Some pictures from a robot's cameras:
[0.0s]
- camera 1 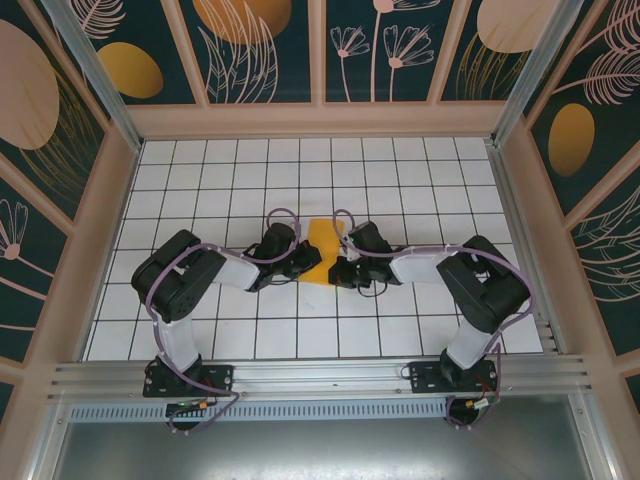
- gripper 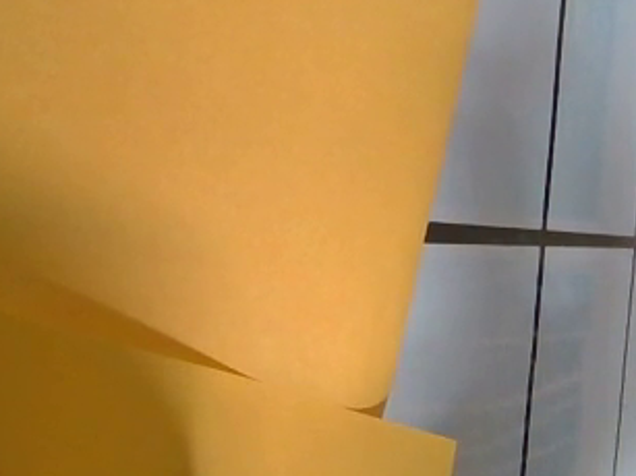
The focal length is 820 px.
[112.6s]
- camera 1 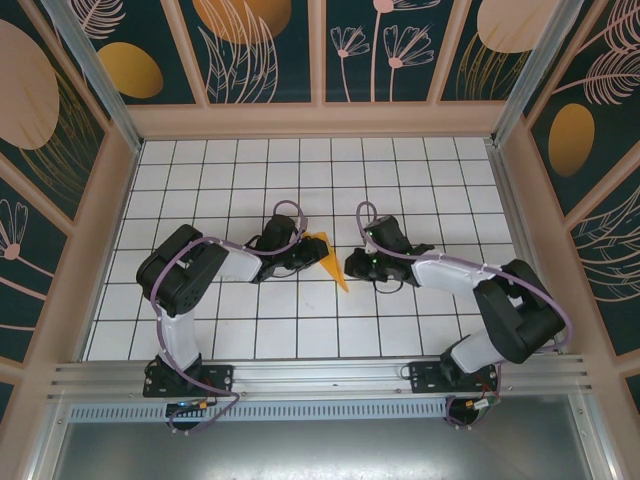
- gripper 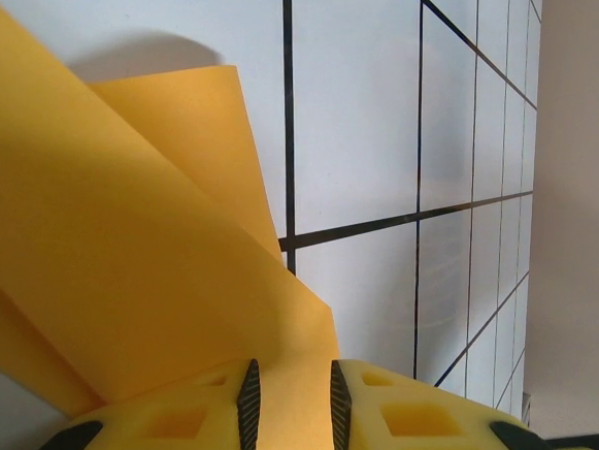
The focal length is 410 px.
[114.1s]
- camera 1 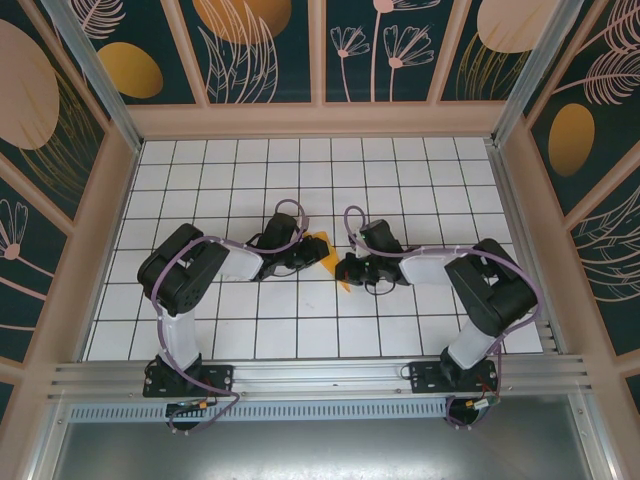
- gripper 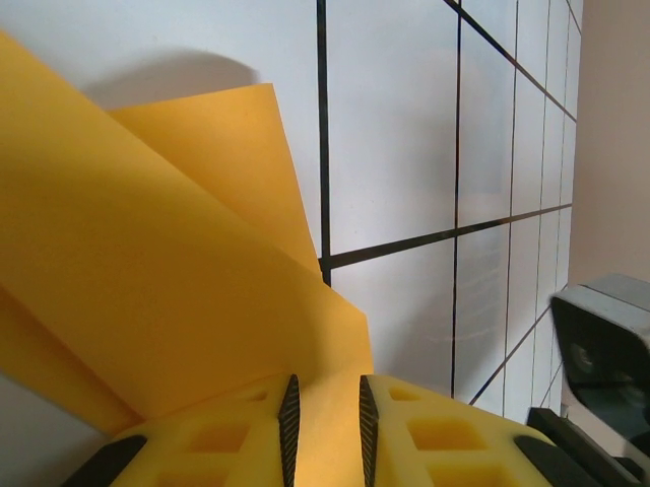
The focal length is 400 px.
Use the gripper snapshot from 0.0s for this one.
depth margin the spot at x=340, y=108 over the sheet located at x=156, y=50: 3 centimetres.
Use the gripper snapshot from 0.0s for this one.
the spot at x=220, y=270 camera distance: 10 centimetres.
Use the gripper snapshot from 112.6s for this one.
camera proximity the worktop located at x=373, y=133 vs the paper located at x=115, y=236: The paper.
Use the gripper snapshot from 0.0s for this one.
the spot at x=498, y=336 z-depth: 19 centimetres.
